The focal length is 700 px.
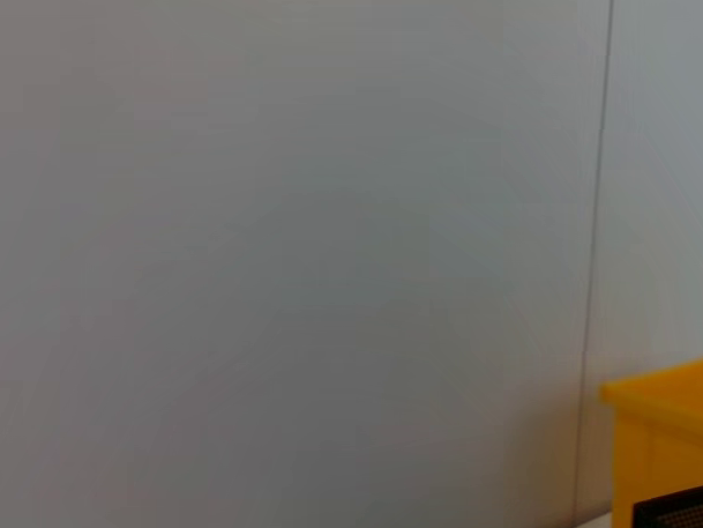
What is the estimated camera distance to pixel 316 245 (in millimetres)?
364

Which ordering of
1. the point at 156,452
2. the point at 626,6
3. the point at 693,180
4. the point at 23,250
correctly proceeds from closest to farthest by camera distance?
the point at 23,250, the point at 156,452, the point at 626,6, the point at 693,180

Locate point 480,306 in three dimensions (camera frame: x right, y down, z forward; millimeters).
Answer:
(79, 26, 429)

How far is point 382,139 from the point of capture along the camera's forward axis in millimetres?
376

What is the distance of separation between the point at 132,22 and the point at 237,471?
0.719ft

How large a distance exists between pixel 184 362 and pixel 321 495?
0.369 ft

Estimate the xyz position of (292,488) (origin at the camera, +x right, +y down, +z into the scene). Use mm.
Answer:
(-31, 120, 377)

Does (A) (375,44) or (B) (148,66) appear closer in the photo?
(B) (148,66)

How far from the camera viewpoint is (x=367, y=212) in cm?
37.7

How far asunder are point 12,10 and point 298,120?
0.131 m

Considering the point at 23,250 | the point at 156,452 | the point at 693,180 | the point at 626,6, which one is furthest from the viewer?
the point at 693,180

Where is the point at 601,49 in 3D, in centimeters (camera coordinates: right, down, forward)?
(16.1, -13.8, 45.7)

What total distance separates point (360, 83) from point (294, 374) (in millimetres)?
155

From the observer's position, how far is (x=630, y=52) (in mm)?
473

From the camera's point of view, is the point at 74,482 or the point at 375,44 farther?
the point at 375,44

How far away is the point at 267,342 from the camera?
35.7cm

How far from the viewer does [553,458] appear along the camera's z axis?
48.5 centimetres

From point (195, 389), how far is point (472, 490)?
0.659ft

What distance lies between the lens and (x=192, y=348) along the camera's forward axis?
0.337 m

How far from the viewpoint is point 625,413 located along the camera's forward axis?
421 mm

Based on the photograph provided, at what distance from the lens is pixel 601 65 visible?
1.506 feet

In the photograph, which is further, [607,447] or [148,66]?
[607,447]

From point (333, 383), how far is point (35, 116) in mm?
195
